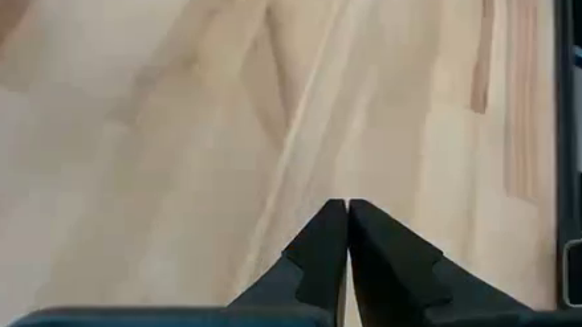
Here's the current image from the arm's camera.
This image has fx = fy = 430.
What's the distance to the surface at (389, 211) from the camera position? It's roughly 27.9 cm from the lens.
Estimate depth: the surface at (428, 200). Roughly 28.8 cm.
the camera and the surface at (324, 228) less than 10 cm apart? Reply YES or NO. YES.
